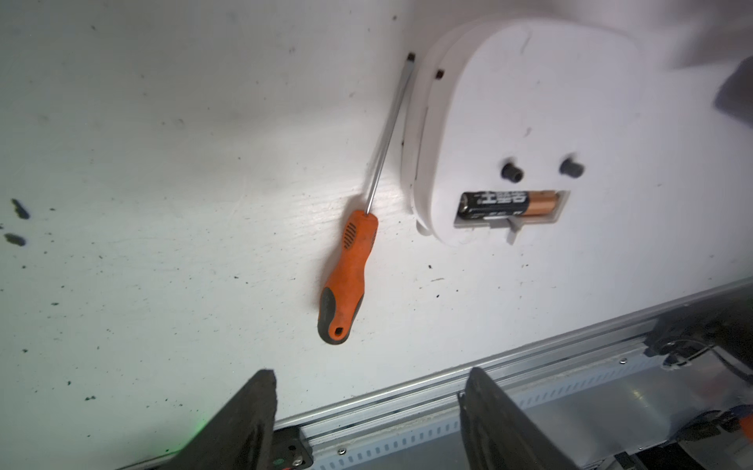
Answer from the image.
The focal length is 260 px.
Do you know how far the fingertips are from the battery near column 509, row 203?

about 3.7 in

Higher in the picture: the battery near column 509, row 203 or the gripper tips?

the battery near column 509, row 203

